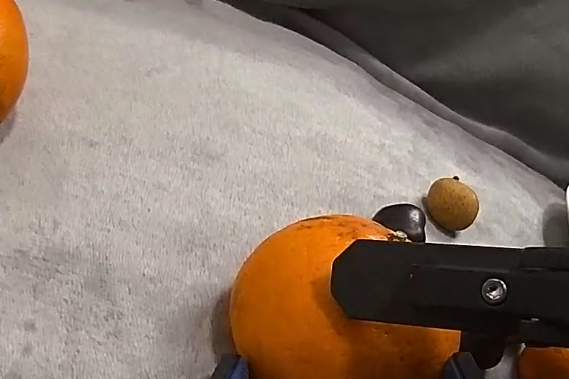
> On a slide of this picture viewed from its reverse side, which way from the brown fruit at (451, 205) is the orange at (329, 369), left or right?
right
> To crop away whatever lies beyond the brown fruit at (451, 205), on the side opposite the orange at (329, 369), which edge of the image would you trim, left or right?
right
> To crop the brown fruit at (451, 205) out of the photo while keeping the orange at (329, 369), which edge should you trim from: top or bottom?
top
